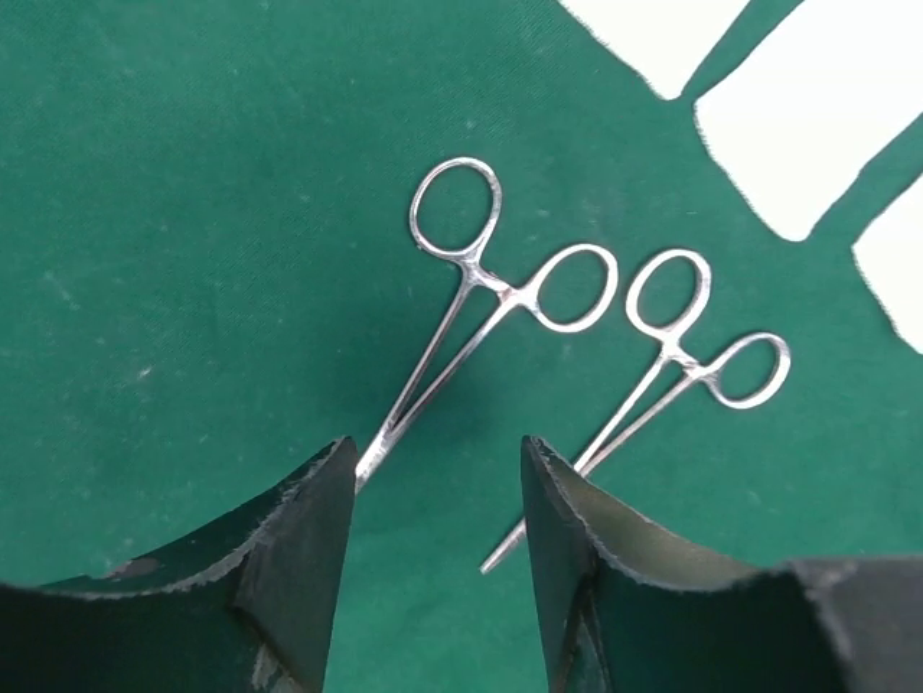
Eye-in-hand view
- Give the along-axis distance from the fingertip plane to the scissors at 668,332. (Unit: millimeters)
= 42
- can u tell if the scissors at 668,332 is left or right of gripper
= right
